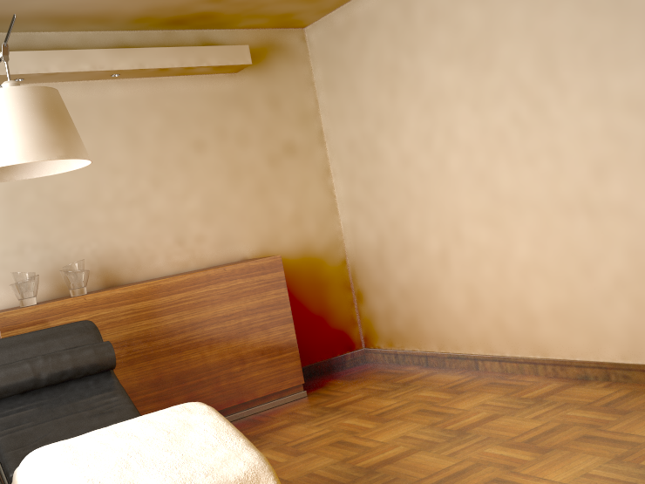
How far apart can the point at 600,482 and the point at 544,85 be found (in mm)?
2047

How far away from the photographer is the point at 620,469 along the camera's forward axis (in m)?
2.74

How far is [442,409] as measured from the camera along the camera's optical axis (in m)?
3.96

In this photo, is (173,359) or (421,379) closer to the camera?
(173,359)

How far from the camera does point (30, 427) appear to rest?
315 cm

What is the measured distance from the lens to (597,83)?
143 inches

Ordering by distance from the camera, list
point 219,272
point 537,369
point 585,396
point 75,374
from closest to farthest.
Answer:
point 75,374 → point 585,396 → point 537,369 → point 219,272

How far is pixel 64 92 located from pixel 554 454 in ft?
11.2

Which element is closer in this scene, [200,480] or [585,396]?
[200,480]

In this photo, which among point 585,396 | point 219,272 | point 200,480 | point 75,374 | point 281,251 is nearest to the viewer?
point 200,480

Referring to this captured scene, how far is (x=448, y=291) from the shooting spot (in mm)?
4779

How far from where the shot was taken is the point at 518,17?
3.95 metres

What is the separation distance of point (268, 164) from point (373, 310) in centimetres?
127

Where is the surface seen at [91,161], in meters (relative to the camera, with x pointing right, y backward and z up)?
(-0.83, -2.75, 0.29)

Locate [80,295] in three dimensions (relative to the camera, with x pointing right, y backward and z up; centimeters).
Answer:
(-134, -430, -29)

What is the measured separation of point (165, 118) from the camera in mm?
4951

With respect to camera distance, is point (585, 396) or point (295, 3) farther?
point (295, 3)

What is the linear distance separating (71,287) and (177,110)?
1.40 meters

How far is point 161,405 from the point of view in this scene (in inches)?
171

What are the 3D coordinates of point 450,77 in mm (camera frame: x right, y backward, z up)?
(746, -4441, 962)

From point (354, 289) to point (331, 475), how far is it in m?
2.44

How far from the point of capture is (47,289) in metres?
4.49

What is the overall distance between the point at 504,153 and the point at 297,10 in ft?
5.91
